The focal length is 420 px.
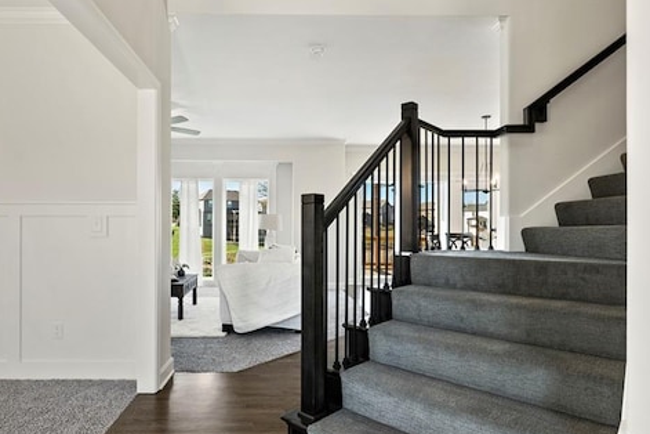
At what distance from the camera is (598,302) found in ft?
7.00

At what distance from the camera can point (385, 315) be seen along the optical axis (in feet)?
8.34

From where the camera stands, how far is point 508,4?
3501 millimetres

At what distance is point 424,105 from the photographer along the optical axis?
227 inches

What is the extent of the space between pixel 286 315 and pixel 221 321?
2.38 ft

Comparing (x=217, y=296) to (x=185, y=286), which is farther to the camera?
(x=217, y=296)

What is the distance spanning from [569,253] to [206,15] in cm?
305

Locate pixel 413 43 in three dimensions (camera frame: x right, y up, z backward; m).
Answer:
(0.75, 1.52, -3.85)

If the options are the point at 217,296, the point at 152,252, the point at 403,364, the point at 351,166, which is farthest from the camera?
the point at 351,166

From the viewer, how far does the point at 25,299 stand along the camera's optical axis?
2949 mm

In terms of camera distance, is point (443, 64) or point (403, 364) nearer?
point (403, 364)

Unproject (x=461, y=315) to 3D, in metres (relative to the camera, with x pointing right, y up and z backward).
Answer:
(0.70, -0.51, -2.28)

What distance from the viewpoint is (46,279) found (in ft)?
9.77

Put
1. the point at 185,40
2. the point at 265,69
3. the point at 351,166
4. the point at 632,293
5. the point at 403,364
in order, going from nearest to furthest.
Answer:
the point at 632,293 → the point at 403,364 → the point at 185,40 → the point at 265,69 → the point at 351,166

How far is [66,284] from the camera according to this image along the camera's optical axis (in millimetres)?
3002

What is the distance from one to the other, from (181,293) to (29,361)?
6.16 feet

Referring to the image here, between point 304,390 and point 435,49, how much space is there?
10.6 feet

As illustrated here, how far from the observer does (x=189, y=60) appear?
3988 mm

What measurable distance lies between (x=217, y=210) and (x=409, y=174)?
6.03 meters

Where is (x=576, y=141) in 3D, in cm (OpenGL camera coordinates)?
(191, 58, -351)

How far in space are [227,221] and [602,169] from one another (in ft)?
20.7

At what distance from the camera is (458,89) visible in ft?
16.7

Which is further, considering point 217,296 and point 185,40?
point 217,296
